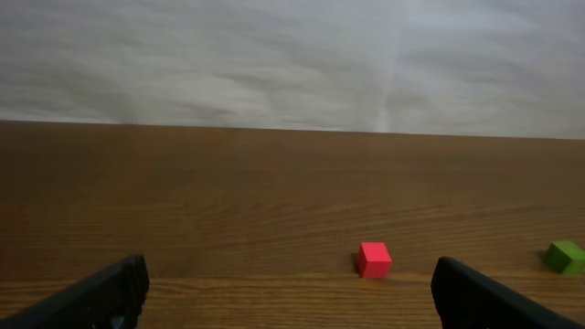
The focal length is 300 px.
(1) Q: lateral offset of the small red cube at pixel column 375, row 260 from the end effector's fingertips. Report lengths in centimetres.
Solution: Right 8.2 cm
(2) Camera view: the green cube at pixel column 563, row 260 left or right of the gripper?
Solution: Right
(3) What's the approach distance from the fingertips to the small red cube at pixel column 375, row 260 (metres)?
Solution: Approx. 0.164 m
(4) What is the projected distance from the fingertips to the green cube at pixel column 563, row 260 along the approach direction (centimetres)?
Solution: Approx. 20.0 cm
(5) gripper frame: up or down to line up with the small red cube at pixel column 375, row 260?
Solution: Down
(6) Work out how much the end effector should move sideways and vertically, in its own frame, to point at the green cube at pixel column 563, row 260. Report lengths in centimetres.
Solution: Right 30.3 cm; down 17.1 cm
